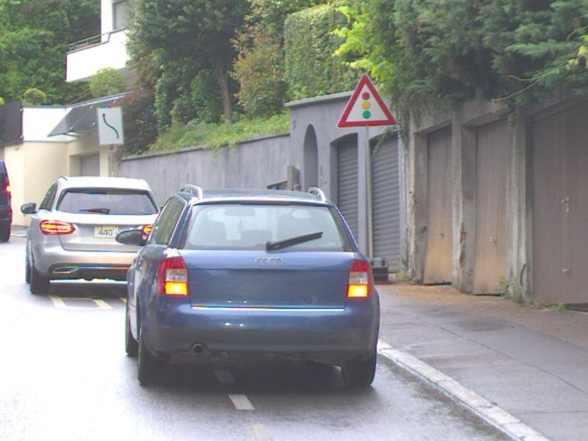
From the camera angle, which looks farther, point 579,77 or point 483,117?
point 483,117

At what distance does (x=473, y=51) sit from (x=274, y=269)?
27.5 ft

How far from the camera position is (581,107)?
82.5ft

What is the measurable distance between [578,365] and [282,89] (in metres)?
30.3

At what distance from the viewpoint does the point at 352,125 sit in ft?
127

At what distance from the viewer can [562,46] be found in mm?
21677

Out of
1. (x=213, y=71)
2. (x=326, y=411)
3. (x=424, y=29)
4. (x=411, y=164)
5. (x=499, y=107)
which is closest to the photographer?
(x=326, y=411)

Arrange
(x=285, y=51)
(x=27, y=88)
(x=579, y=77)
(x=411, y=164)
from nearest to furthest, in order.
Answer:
(x=579, y=77) < (x=411, y=164) < (x=285, y=51) < (x=27, y=88)

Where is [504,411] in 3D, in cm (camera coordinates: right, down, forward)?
(139, 125, 1596)

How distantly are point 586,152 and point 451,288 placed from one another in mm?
5627

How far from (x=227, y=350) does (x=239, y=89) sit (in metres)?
37.8

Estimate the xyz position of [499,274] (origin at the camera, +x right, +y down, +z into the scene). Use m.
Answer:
(2.51, 0.65, 29.59)

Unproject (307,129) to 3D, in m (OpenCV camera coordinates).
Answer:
(0.23, -1.58, 42.54)

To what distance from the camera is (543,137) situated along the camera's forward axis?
87.7 feet

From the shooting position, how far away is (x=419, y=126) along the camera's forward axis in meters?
33.0

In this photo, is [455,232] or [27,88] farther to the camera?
[27,88]

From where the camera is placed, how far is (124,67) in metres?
68.0

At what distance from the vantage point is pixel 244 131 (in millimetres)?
49518

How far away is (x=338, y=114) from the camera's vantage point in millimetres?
39938

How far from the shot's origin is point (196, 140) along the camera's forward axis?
55.0 meters

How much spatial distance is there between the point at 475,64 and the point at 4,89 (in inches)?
2199

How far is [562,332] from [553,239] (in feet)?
15.4

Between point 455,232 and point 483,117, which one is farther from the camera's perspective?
point 455,232
